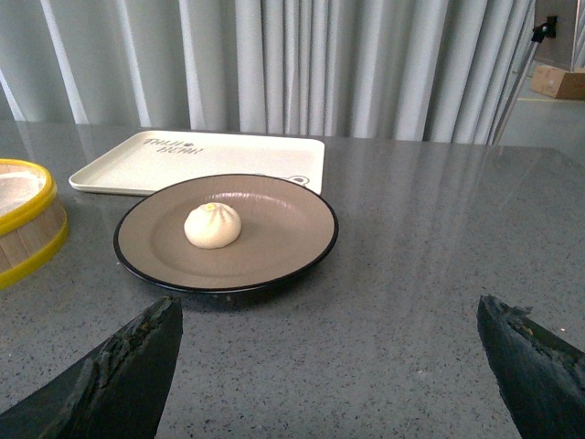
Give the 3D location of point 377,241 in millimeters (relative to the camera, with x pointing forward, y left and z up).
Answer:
(437, -101, -22)

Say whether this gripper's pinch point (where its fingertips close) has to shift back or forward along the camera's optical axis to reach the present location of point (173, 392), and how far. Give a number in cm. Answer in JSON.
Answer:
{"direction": "forward", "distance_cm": 15.9}

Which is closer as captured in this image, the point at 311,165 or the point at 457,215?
the point at 457,215

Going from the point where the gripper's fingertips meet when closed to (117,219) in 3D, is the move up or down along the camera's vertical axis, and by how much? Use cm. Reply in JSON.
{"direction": "up", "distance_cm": 2.9}

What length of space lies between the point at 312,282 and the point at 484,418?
181 mm

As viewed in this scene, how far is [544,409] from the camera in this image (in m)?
0.076

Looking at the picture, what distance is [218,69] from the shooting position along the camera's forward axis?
2.474ft

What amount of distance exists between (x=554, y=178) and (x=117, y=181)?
722 mm

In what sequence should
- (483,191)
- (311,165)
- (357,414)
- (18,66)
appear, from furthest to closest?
(18,66) → (311,165) → (483,191) → (357,414)

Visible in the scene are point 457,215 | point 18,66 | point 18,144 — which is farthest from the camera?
point 18,66

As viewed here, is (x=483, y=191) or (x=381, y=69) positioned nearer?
(x=483, y=191)

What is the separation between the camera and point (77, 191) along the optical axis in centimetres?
54.1

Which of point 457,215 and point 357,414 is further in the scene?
point 457,215

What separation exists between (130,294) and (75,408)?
1.031ft

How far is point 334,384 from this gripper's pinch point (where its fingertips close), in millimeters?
194

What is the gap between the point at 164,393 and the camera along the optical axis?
9.2 centimetres

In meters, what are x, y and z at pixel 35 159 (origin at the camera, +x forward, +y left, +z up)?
(0.651, 0.465, 0.116)

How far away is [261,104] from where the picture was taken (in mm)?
761

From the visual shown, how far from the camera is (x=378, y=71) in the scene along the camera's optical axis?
28.27 inches

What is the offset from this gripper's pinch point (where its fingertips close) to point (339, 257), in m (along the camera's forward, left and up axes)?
(0.307, -0.044, -0.015)

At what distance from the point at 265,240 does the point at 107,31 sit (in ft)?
2.190

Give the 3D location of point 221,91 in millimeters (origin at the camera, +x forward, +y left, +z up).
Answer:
(782, 153, 284)

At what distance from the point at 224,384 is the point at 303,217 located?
0.202 m

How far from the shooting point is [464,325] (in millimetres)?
321

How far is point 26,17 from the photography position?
751 millimetres

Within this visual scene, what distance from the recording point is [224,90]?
30.90 inches

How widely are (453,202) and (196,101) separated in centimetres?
55.0
